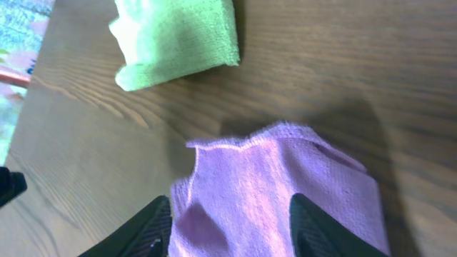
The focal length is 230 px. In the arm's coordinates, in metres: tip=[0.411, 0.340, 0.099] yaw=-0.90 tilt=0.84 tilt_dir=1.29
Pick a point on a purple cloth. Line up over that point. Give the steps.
Purple cloth: at (278, 163)
Spot straight below the gripper: (280, 201)
Offset right in the picture ~ 0.002 m
Offset up in the picture ~ 0.024 m
Picture right, in the arm's axes = (cos(yaw), sin(yaw)) = (cos(-0.90), sin(-0.90)) = (0.622, -0.783)
Picture up, in the arm's axes = (-sin(yaw), cos(yaw)) = (0.783, 0.622)
Move = offset right * picture right + offset up * picture up = 0.002 * (0.622, -0.783) + 0.024 * (0.783, 0.622) = (0.020, 0.013) m
New position = tip + move = (0.411, 0.340) + (0.020, 0.013) = (0.431, 0.353) m
Distance to move = sqrt(0.020**2 + 0.013**2) = 0.024 m
Already lined up (within 0.02 m)? 0.024 >= 0.02, so no
